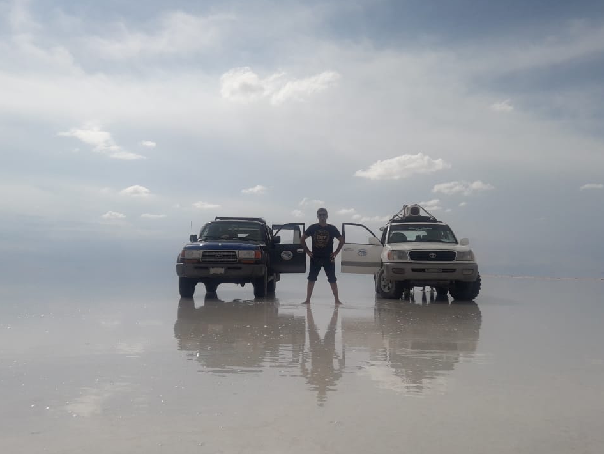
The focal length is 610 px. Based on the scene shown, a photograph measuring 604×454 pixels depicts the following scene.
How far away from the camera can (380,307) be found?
39.2 feet

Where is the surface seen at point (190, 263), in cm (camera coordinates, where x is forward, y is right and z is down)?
(1328, -241, 79)

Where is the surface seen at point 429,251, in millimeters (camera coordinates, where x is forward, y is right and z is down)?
(13200, 2743, 531)

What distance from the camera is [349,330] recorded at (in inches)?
334

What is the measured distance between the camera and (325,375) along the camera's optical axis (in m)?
5.38

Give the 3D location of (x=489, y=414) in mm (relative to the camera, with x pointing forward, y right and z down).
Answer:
(4165, 1273, 1273)

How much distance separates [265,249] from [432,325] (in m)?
5.71

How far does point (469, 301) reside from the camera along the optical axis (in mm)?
13862

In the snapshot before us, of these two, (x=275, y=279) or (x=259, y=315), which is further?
(x=275, y=279)

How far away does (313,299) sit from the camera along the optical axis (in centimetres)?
1403

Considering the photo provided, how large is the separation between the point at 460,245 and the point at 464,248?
13.9 inches

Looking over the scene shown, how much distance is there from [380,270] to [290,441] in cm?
1065

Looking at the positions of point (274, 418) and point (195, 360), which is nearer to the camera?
point (274, 418)

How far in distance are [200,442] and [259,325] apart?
5.41 m

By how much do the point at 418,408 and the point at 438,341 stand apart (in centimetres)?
344

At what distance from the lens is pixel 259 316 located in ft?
33.8

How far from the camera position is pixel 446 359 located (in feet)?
20.5

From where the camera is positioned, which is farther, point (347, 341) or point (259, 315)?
point (259, 315)

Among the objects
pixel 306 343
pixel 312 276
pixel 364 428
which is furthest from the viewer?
pixel 312 276

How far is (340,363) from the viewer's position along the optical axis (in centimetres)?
598

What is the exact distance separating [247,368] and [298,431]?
1.98 meters

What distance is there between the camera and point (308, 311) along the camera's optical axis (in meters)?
11.2

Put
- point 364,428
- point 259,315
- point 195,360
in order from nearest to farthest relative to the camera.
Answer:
1. point 364,428
2. point 195,360
3. point 259,315
